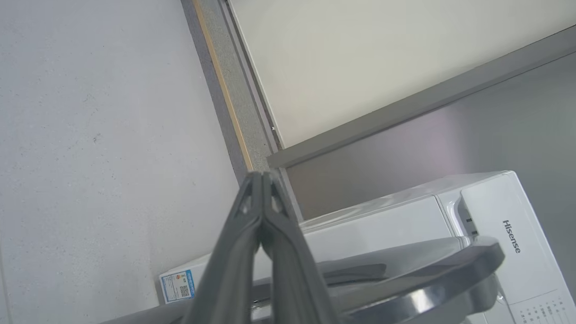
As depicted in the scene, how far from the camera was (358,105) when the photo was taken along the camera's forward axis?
1299 mm

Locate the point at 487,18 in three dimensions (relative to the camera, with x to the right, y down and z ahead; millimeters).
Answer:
(848, -612, 1100)

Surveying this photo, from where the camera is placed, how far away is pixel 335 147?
1259mm

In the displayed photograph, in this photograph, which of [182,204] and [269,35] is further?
[269,35]

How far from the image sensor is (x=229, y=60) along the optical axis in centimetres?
141.0

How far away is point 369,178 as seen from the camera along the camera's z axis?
1.202 metres

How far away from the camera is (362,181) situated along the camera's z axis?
1.210 m

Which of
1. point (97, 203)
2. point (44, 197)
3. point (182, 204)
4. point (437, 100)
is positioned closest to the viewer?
point (44, 197)

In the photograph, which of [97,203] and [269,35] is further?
[269,35]

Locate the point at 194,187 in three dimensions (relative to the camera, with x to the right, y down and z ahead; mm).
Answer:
(-361, 101, 994)

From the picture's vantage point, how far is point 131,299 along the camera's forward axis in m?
0.629

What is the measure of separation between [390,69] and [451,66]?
9.83 inches

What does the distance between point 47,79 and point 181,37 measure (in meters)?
0.801

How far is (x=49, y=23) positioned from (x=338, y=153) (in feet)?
3.807

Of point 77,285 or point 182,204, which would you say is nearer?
point 77,285

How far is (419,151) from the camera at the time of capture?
112.7 cm

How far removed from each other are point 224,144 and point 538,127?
1.280m

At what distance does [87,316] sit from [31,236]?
0.208 m

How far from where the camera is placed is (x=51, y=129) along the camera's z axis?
59.1cm

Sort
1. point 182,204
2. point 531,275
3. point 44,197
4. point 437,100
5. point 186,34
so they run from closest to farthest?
point 531,275 → point 44,197 → point 182,204 → point 437,100 → point 186,34

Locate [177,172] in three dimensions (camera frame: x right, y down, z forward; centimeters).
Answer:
(-40.9, 3.9, 94.0)

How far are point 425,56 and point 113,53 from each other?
1.285 meters

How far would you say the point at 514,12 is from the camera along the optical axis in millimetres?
1062
